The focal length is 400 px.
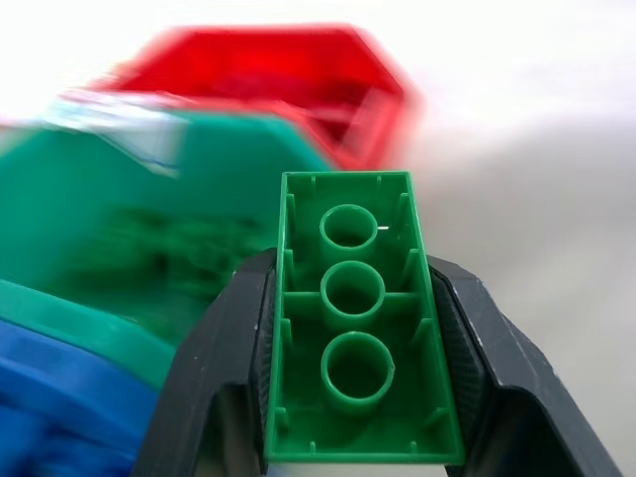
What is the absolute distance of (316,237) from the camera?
0.303 feet

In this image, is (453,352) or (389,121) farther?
(389,121)

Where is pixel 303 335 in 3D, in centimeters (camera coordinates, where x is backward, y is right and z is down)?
(-7.8, -0.3, 1.9)

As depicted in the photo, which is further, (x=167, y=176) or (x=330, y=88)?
(x=330, y=88)

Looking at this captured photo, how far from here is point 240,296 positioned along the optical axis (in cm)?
6.7

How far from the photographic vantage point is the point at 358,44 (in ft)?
0.87

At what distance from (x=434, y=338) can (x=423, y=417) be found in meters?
0.01

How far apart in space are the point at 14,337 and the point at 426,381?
11.4 cm

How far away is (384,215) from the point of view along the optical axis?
0.313ft

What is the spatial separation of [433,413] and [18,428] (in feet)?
0.46

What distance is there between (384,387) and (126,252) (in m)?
0.18

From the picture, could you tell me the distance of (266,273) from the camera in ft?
0.24

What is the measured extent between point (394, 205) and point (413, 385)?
0.134 ft

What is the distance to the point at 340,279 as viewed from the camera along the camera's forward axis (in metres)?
0.08

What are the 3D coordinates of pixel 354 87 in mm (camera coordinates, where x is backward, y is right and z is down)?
(-281, 25, -107)

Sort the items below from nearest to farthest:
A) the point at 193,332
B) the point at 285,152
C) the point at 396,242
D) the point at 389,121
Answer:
the point at 193,332, the point at 396,242, the point at 285,152, the point at 389,121

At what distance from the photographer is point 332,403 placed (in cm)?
6.8

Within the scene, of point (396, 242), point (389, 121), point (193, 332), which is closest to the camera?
point (193, 332)

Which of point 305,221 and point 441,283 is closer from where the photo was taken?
point 441,283

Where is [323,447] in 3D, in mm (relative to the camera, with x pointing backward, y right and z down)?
(-66, 1, 35)

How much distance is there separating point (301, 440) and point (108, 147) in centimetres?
19.5

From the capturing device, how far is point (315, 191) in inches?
3.70

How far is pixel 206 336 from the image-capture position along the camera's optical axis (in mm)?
60
